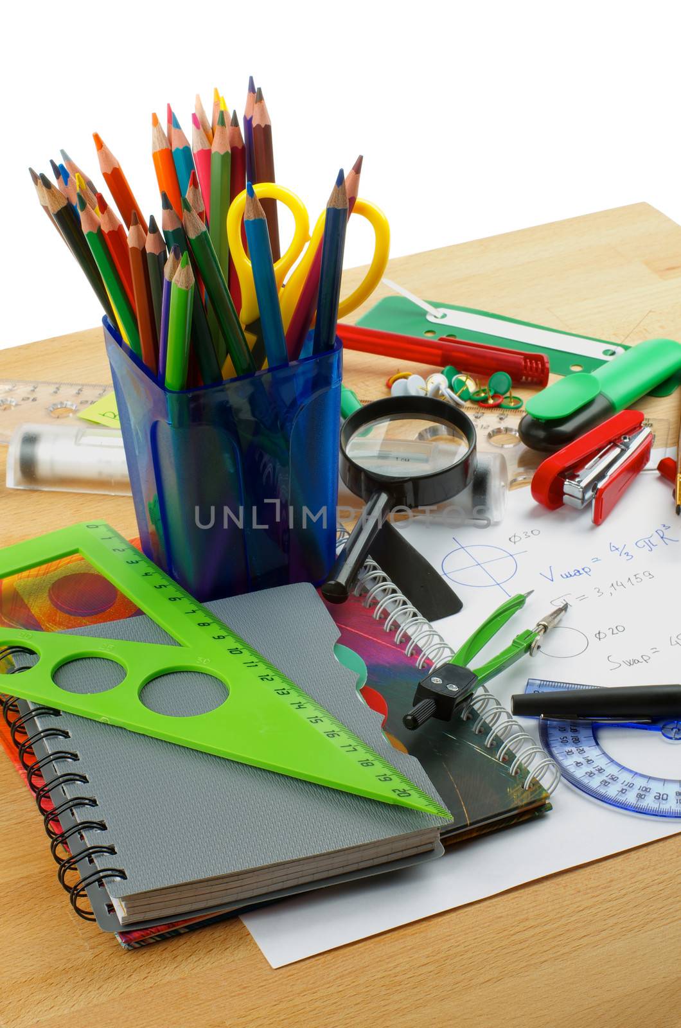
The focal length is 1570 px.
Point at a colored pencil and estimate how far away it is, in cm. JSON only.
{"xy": [313, 280], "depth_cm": 62.1}
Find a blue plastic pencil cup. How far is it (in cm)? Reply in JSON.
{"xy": [234, 472], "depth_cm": 64.2}
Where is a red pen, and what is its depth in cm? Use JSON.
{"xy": [450, 354], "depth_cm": 82.9}
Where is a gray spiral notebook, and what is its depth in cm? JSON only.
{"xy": [218, 800], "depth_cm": 55.7}
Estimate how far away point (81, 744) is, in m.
0.575
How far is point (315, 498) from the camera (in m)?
0.664
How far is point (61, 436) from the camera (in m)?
0.770
